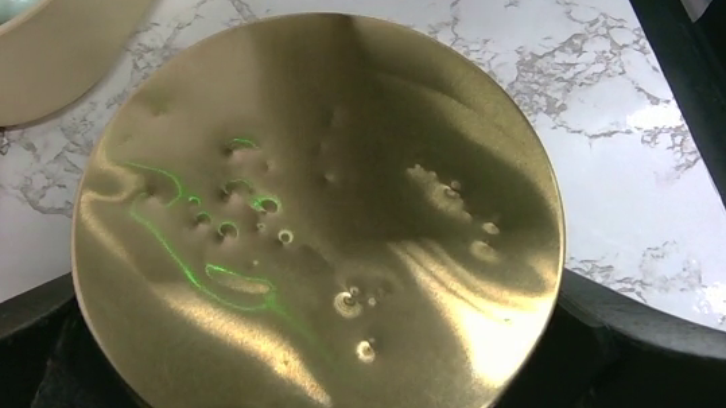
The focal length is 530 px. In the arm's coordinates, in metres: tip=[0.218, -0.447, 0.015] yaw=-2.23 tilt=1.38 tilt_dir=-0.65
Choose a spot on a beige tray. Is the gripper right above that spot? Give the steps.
Beige tray: pixel (14, 74)
Spot straight below the gripper: (322, 236)
Gap right in the picture: about -0.086 m
Gap up in the picture: about 0.039 m
Picture right, in the arm's axes = (cos(yaw), sin(yaw)) = (cos(-2.23), sin(-2.23)) = (-0.612, -0.790)
Picture up, in the arm's axes = (-sin(yaw), cos(yaw)) = (0.790, -0.612)
Move = gap right * picture right + gap up * picture up = -0.086 * (-0.612, -0.790) + 0.039 * (0.790, -0.612) = (0.083, 0.044) m
Goal = tip + move = (0.218, -0.447) + (0.083, 0.044) = (0.301, -0.403) m
Distance to move = sqrt(0.083^2 + 0.044^2) = 0.094 m
Lined up (within 0.02 m)? 0.094 >= 0.02, so no
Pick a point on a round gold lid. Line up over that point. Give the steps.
Round gold lid: pixel (318, 232)
Spot straight below the gripper: (322, 236)
Gap right in the picture: about 0.002 m
Gap up in the picture: about -0.024 m
Picture right, in the arm's axes = (cos(yaw), sin(yaw)) = (cos(-2.23), sin(-2.23)) = (-0.612, -0.790)
Picture up, in the arm's axes = (-sin(yaw), cos(yaw)) = (0.790, -0.612)
Move = gap right * picture right + gap up * picture up = 0.002 * (-0.612, -0.790) + (-0.024) * (0.790, -0.612) = (-0.020, 0.013) m
Goal = tip + move = (0.218, -0.447) + (-0.020, 0.013) = (0.198, -0.434) m
Distance to move = sqrt((-0.020)^2 + 0.013^2) = 0.024 m
Lined up to begin with (within 0.02 m)? 0.024 >= 0.02, so no
